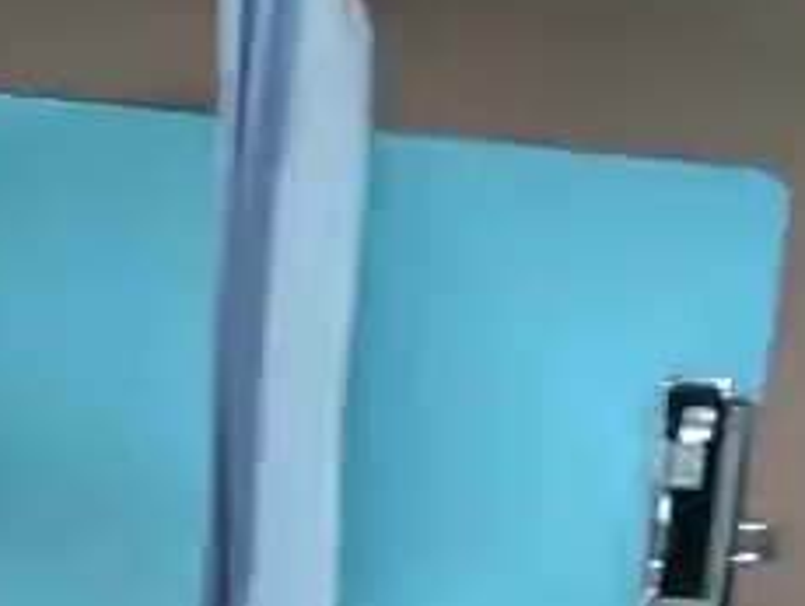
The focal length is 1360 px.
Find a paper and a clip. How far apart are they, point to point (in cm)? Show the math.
Paper: pixel (295, 29), depth ≈ 12.1 cm
Clip: pixel (701, 537), depth ≈ 40.6 cm
Offset across the image ≈ 14.3 cm
Depth offset = 40.6 - 12.1 = 28.5 cm
Distance = sqrt(offset across the image^2 + depth offset^2) = sqrt(14.3^2 + 28.5^2) = 31.9 cm
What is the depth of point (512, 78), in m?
0.387
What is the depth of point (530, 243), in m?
0.392
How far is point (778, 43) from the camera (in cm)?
39.0
